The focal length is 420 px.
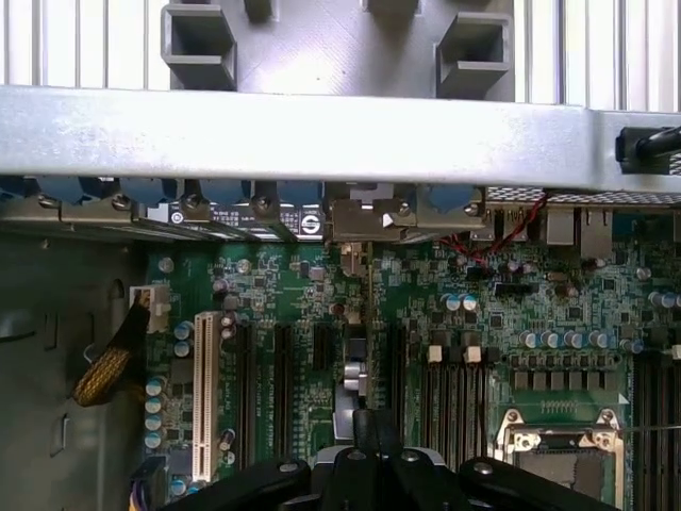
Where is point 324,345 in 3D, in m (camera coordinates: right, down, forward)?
(-0.008, 0.045, 0.223)

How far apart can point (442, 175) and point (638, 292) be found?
22.4 cm

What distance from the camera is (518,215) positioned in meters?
0.22

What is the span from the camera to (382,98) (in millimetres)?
81

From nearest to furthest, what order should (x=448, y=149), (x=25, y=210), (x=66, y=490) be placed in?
(x=448, y=149)
(x=25, y=210)
(x=66, y=490)

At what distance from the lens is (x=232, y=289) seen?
230 millimetres

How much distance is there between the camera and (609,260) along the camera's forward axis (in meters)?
0.24

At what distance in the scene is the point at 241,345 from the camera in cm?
22.5

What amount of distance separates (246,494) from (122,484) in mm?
169

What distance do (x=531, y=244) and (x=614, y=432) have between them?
0.12 meters

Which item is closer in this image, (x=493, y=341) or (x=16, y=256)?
(x=16, y=256)

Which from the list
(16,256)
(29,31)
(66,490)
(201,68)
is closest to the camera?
(16,256)

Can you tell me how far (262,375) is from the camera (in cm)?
22.9

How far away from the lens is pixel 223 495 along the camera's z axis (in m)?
0.09

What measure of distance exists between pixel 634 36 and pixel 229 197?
0.30 m

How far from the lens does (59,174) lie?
0.08 m

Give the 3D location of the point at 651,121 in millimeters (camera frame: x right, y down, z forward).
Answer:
(64, -29, 85)

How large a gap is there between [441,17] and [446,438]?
0.25 meters

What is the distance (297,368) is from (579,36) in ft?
0.89

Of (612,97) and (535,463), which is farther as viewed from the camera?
(612,97)

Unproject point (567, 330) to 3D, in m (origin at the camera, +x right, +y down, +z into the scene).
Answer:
(0.130, 0.040, 0.238)

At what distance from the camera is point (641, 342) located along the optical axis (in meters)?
0.24

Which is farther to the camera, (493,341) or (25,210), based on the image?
(493,341)
